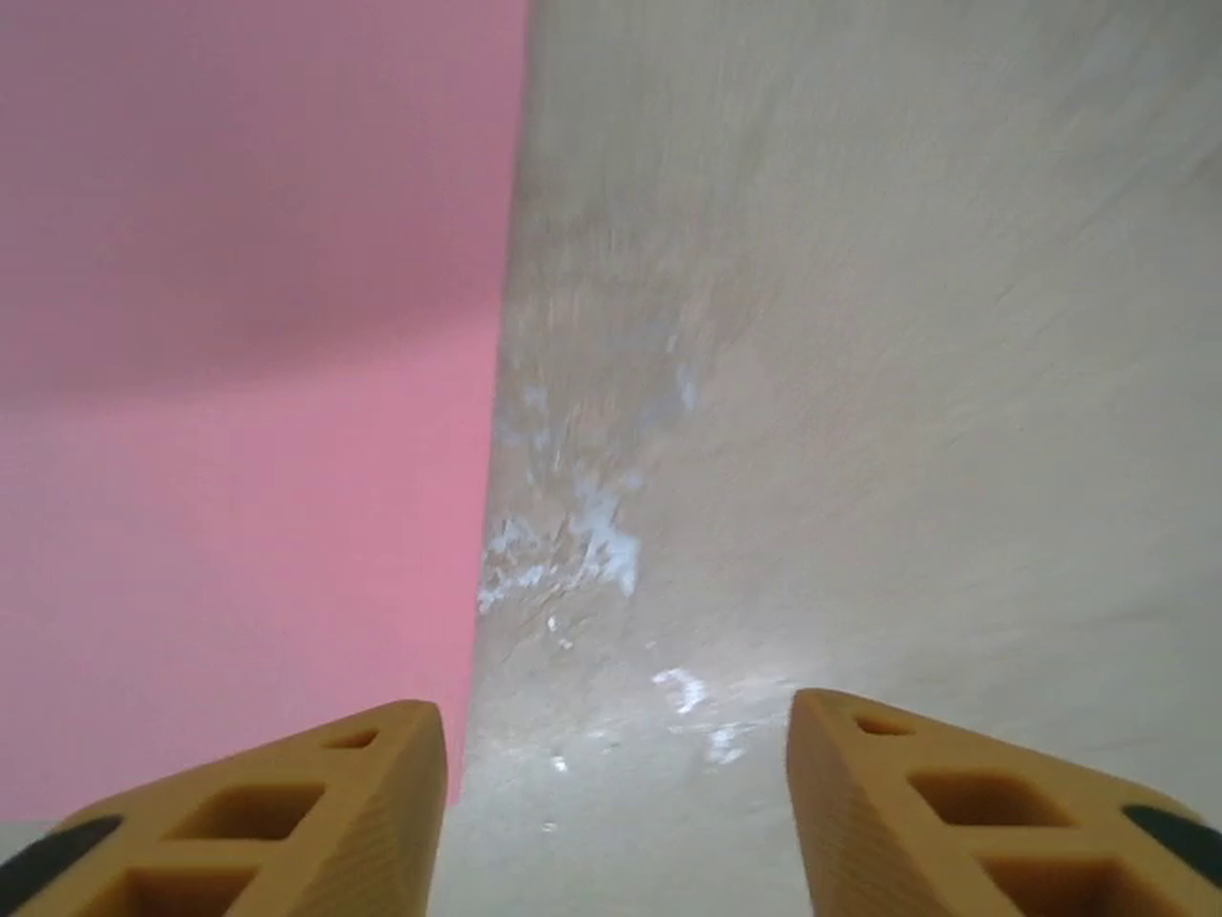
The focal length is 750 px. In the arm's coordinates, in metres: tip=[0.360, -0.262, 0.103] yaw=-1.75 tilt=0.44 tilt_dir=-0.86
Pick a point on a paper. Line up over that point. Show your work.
Paper: pixel (230, 383)
Spot straight below the gripper: (504, 556)
Gap right in the image ~ -0.057 m
Gap up in the image ~ 0.041 m
Image right, in the arm's axes = (cos(yaw), sin(yaw)) = (cos(-1.75), sin(-1.75)) = (-0.178, -0.984)
Image up, in the arm's axes = (-sin(yaw), cos(yaw)) = (0.984, -0.178)
Move = gap right * image right + gap up * image up = -0.057 * (-0.178, -0.984) + 0.041 * (0.984, -0.178) = (0.050, 0.049) m
Goal = tip + move = (0.360, -0.262) + (0.050, 0.049) = (0.410, -0.213) m
Length of the move = sqrt(0.050**2 + 0.049**2) = 0.070 m
Lined up before the move (within 0.02 m)? 0.070 >= 0.02, so no
